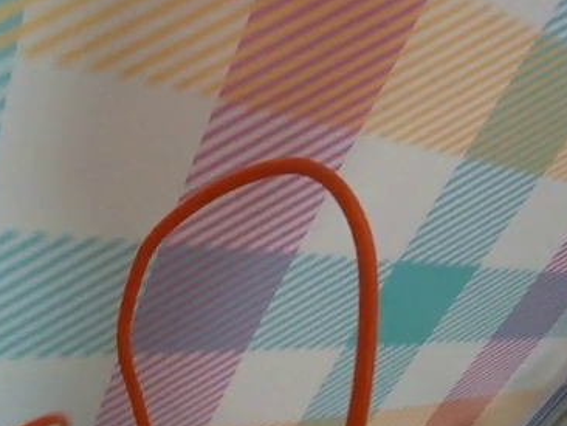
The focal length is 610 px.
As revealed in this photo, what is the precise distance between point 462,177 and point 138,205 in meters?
0.21

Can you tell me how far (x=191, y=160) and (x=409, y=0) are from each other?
134 mm

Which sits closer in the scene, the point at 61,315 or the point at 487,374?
the point at 61,315

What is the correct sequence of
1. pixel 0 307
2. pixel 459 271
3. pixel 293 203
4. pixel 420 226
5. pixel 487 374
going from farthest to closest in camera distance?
pixel 487 374 → pixel 459 271 → pixel 420 226 → pixel 293 203 → pixel 0 307

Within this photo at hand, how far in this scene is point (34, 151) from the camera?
0.899ft

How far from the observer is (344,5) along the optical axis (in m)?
0.29

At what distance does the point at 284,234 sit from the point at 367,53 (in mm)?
117

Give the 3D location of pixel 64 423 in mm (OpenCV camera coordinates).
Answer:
(-139, 134, 389)

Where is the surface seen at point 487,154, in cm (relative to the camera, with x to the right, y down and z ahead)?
(13.5, -3.9, 39.6)

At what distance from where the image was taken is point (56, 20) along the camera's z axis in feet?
0.80

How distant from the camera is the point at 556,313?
0.59 metres

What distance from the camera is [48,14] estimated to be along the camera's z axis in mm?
243

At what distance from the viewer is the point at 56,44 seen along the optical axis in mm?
250

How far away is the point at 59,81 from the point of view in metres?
0.26

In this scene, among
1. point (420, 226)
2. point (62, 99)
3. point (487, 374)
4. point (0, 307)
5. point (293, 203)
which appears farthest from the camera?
point (487, 374)

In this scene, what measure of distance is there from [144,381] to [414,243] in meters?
0.20

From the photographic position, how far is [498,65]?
0.35 m

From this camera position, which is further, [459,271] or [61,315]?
[459,271]

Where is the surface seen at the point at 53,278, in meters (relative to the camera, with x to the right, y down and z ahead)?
(-0.117, 0.034, 0.318)

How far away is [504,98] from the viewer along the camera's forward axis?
37.0cm

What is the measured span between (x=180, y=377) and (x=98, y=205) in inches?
6.14

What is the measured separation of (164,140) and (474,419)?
0.53m

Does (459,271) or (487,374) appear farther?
(487,374)
